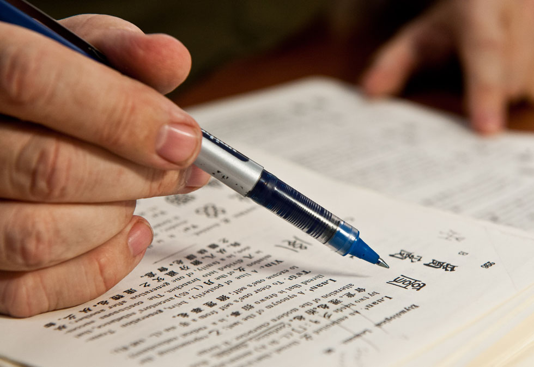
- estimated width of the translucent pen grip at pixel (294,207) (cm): 1
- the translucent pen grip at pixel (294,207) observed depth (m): 0.25
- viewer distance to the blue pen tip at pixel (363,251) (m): 0.25
